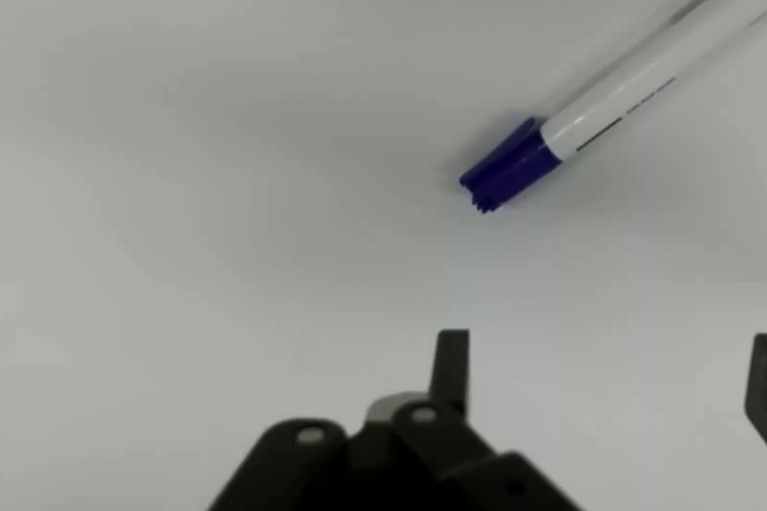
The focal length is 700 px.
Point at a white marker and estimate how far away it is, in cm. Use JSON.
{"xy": [544, 142], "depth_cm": 25.7}
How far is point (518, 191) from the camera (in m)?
0.268
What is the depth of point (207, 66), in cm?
25.3
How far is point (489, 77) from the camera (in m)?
0.249
